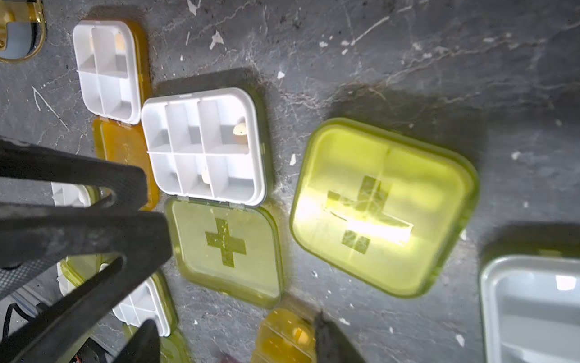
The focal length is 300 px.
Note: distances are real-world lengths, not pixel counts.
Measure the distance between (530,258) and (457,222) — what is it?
28mm

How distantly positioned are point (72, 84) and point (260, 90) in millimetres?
203

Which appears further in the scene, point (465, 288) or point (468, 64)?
point (465, 288)

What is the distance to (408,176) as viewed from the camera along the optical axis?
139 millimetres

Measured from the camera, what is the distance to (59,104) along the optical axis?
10.65 inches

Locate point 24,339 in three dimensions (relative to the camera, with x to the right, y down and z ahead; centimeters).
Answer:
(-6.9, 3.9, 7.1)

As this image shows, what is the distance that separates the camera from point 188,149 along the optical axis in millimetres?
185

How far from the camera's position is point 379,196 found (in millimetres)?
146

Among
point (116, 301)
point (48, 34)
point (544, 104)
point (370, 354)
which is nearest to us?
point (116, 301)

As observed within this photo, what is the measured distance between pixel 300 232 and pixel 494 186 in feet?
0.293

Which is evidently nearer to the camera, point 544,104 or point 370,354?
point 544,104

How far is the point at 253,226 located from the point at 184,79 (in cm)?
10.4

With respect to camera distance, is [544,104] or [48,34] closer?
[544,104]

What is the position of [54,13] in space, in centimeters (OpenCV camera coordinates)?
(-20.7, -13.8, 22.9)

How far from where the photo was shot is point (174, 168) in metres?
0.199

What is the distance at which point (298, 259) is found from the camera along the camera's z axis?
0.674 feet

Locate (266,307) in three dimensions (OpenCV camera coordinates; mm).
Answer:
(-19, 84, 224)

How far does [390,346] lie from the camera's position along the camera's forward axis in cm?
19.8

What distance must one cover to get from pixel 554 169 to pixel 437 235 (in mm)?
49

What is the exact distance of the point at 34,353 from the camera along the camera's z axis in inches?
2.83

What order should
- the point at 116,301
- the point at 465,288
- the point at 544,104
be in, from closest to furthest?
the point at 116,301 → the point at 544,104 → the point at 465,288

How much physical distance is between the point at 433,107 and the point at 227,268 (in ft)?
0.560

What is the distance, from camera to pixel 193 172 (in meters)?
0.194
